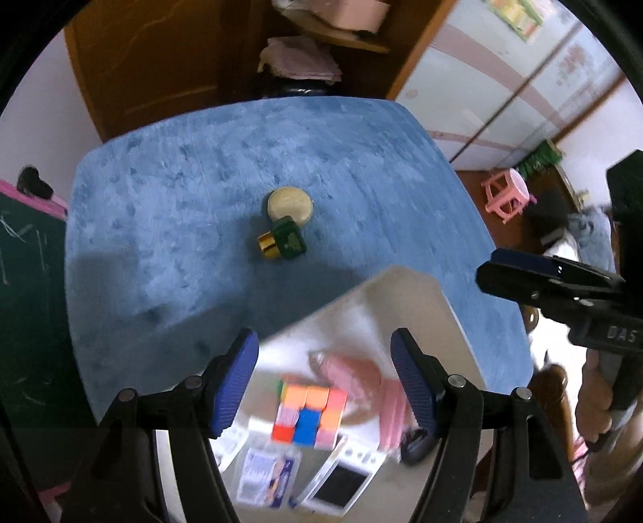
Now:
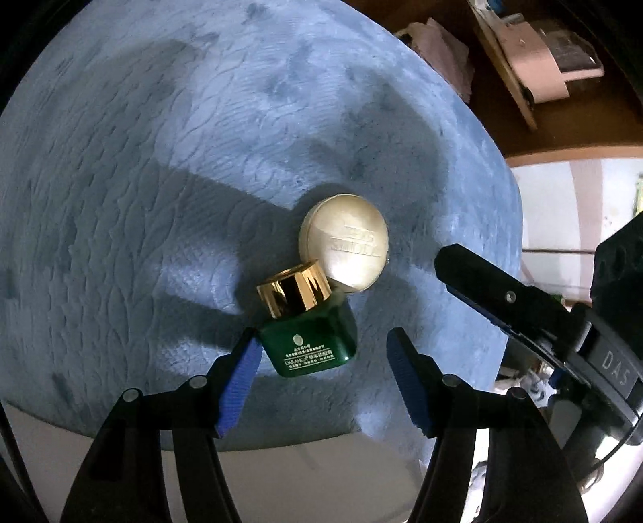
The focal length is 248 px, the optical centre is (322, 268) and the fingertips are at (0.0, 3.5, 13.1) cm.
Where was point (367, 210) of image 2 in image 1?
[290, 191]
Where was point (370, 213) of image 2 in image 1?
[292, 191]
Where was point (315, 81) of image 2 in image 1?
[234, 161]
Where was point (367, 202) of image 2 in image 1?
[289, 187]
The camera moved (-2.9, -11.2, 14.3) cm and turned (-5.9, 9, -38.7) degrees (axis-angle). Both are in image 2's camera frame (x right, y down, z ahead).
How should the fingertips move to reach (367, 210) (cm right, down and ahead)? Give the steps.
Same point in image 1: (290, 191)
Lens distortion: too large to triangulate
Depth ≈ 13.3 cm
Right of the camera = (x − centre x) × depth / focal length = (367 − 322) × 13.3 / 248 = 2.4 cm
Down from the camera = (y − centre y) × depth / focal length = (210 − 268) × 13.3 / 248 = -3.1 cm
Offset = (right, down, depth) − fingertips = (2.4, -3.1, 13.3) − (0.0, 3.5, 13.1) = (2.4, -6.6, 0.2) cm
Between the fingers? no
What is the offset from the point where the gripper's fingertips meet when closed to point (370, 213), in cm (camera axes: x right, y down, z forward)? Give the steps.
Same point in image 1: (292, 191)
Lens distortion: too large to triangulate
Depth ≈ 13.4 cm
Right of the camera ≈ 2.7 cm
Down from the camera ≈ -3.1 cm
Offset = (right, down, depth) − fingertips = (2.7, -3.1, 13.4) − (0.0, 3.5, 13.1) = (2.7, -6.6, 0.3) cm
Between the fingers? no
